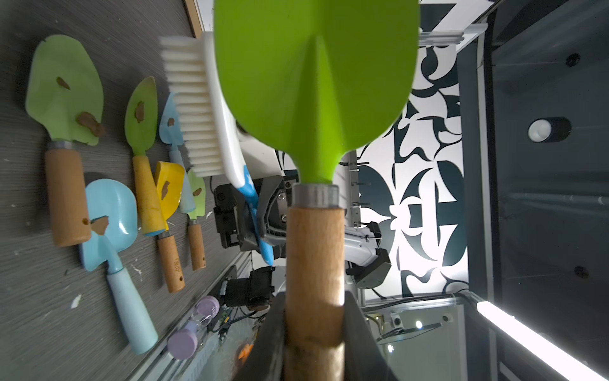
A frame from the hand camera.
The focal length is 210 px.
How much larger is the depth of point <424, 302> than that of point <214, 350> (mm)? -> Roughly 389mm farther from the camera.
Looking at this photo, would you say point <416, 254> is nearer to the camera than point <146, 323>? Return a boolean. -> False
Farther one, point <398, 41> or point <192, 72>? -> Probably point <192, 72>.
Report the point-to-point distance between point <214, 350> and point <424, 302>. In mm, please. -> ~803mm
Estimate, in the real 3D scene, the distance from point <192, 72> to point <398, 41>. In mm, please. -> roughly 121mm
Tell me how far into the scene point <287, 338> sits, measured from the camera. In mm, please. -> 73mm or so.
